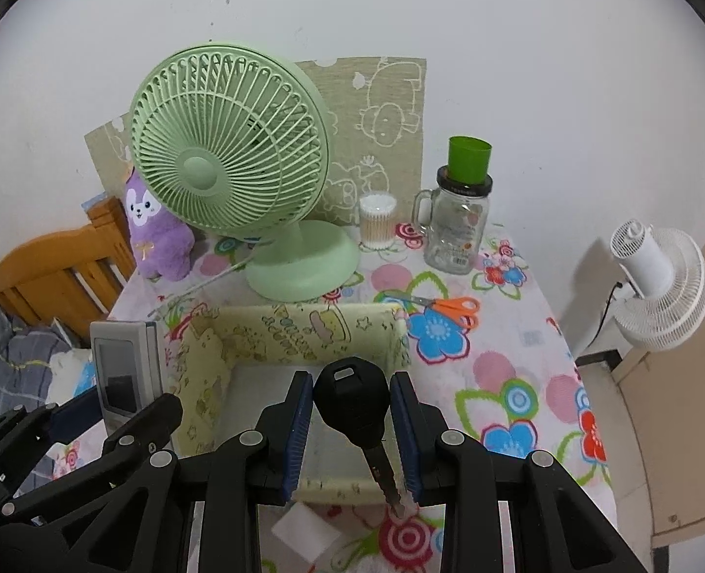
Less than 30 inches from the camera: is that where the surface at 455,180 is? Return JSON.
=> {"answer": true}
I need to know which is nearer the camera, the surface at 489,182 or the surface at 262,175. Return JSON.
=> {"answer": "surface at 262,175"}
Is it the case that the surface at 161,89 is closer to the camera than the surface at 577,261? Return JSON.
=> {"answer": true}
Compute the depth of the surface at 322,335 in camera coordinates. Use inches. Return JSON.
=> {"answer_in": 10.9}
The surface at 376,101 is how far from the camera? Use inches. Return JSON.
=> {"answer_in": 15.0}
